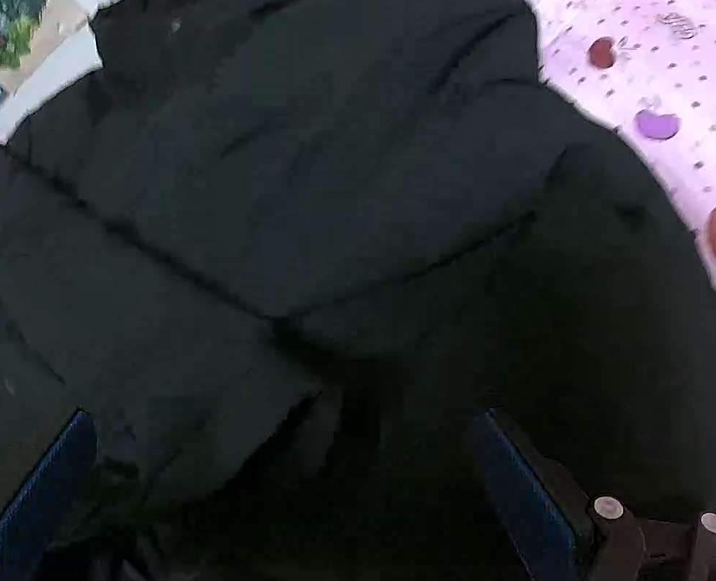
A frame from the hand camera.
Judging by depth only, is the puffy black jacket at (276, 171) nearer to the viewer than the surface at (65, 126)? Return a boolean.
True
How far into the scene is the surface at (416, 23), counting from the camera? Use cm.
About 18.4 centimeters.
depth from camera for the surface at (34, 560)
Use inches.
About 2.3 inches.
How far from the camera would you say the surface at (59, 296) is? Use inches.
About 8.1 inches.
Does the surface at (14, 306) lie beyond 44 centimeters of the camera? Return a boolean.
False
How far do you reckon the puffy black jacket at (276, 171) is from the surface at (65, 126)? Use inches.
About 11.0 inches.
